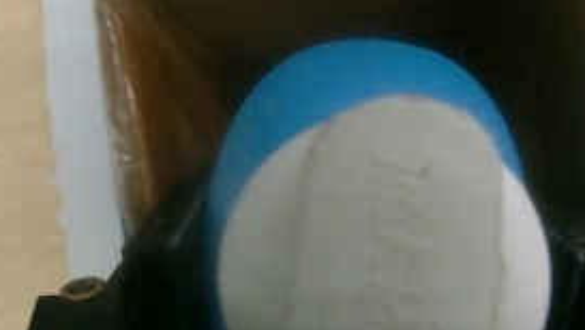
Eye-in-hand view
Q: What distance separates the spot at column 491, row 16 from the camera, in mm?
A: Approximately 134 millimeters.
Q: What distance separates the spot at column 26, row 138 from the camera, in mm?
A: Approximately 294 millimeters.
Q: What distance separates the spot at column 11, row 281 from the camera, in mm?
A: Approximately 293 millimeters.
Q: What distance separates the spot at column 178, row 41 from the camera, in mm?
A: Approximately 128 millimeters.
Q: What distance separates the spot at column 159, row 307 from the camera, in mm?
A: Approximately 73 millimeters.
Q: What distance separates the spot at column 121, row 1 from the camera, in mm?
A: Approximately 97 millimeters.
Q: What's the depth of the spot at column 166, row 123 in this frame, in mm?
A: Approximately 112 millimeters.
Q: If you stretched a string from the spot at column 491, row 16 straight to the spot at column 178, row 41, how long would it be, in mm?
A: Approximately 89 millimeters.
